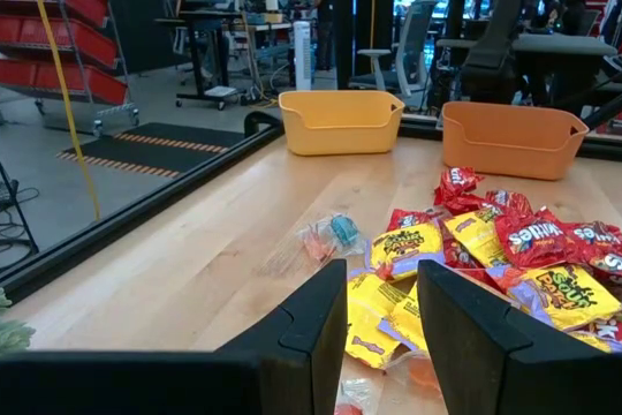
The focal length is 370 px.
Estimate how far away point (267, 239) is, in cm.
39.5
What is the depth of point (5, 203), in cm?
220.1
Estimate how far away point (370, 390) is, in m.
0.24
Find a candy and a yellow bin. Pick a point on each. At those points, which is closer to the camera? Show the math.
Candy: pixel (406, 246), depth: about 34.7 cm
Yellow bin: pixel (332, 130), depth: about 59.0 cm
Comparison: 34.7 < 59.0
Closer: candy
